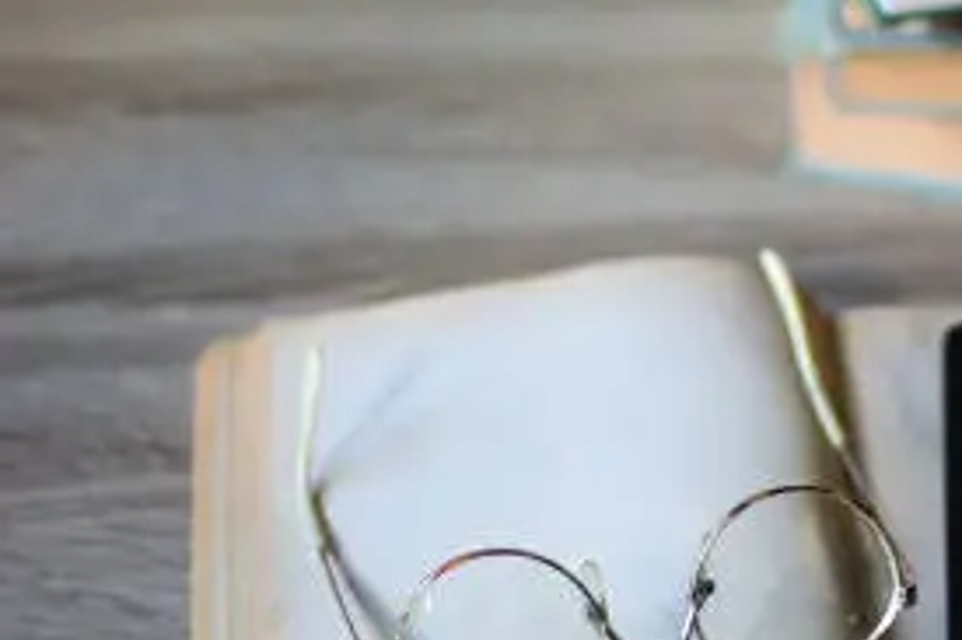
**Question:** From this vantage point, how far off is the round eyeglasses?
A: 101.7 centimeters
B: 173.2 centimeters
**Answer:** A

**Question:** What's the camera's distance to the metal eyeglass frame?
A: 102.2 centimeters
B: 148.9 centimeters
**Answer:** A

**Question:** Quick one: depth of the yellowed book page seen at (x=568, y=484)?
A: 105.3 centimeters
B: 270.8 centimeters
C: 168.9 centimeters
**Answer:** A

